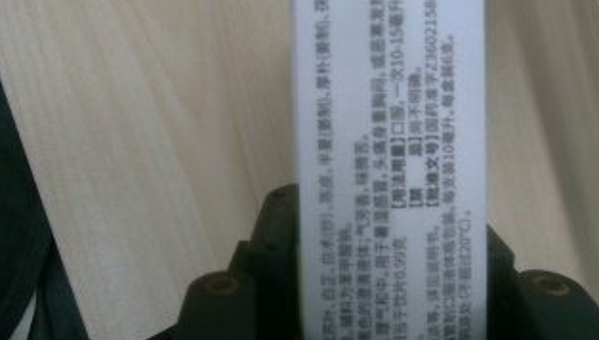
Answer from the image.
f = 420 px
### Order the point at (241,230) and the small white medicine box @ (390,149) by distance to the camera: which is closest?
The small white medicine box @ (390,149).

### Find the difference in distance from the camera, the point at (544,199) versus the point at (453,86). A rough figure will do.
Approx. 85 millimetres.

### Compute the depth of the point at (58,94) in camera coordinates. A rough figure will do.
Approx. 150 millimetres.

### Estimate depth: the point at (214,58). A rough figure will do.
Approx. 150 millimetres.

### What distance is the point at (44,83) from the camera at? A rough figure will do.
Approx. 150 millimetres.

